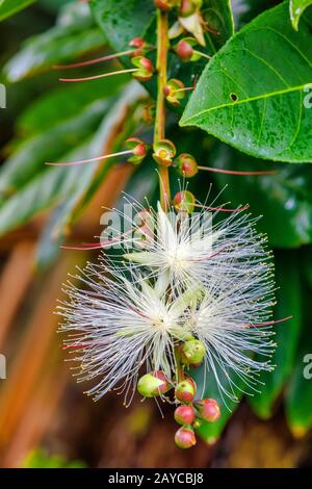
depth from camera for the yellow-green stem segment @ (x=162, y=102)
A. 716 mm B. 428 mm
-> B
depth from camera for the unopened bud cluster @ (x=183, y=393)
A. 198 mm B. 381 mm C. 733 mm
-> B
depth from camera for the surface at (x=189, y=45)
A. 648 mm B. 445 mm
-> B
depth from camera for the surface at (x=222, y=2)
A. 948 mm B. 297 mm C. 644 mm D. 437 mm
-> D
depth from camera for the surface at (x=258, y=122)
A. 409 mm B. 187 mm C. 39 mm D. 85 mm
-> A
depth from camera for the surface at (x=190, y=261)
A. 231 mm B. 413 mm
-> B
